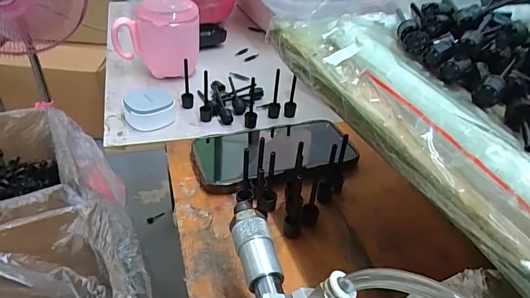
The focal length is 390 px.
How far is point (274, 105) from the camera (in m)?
0.467
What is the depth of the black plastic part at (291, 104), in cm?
47.9
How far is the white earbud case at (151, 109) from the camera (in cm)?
45.8
